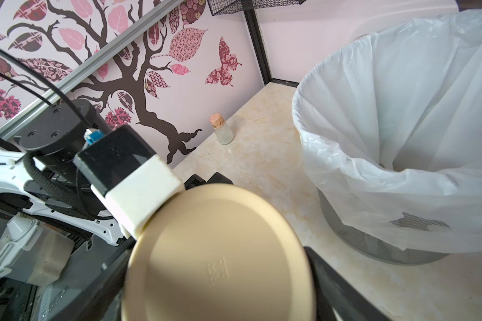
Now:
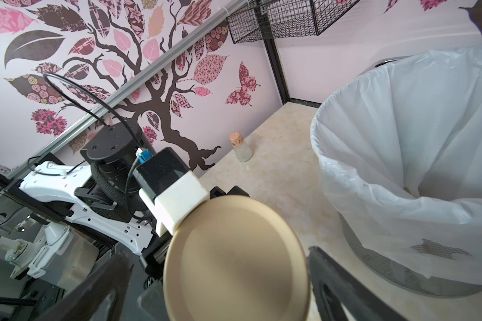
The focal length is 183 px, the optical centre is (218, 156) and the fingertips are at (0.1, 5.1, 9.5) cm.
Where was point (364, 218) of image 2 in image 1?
[345, 195]
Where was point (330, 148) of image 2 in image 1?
[312, 124]
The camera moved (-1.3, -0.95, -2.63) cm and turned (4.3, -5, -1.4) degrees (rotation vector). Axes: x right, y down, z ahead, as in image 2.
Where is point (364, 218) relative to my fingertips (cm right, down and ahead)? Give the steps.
Match in image 1: (345, 195)
Lens distortion: small
Corrected for the turn = (345, 195) rotated by (-4.3, 5, 1.4) degrees = (372, 217)
Parallax in x = 372 - 364 = 8 px, too small to triangulate
Estimated depth ≈ 21.4 cm
Right of the camera ≈ 17.1 cm
Down from the camera ≈ 6.8 cm
From the fingertips = (right, down, depth) - fingertips = (17.1, 6.8, 21.4) - (0.1, 5.1, 9.5) = (17.0, 1.7, 11.9) cm
If I closed now, would that point be between the fingertips? no
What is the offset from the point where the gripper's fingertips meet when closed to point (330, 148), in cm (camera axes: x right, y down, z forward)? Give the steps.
Match in image 1: (312, 124)
Lens distortion: small
Corrected for the turn = (312, 124) rotated by (-4.3, 5, 1.4) degrees = (333, 139)
Parallax in y = 139 - 148 = -9 px, too small to triangulate
Estimated depth ≈ 28.2 cm
Right of the camera ≈ 17.4 cm
Down from the camera ≈ -1.0 cm
From the fingertips = (right, down, depth) - fingertips = (17.4, -1.0, 28.2) - (0.1, 5.1, 9.5) = (17.3, -6.1, 18.7) cm
If I closed now, would that point be between the fingertips? no
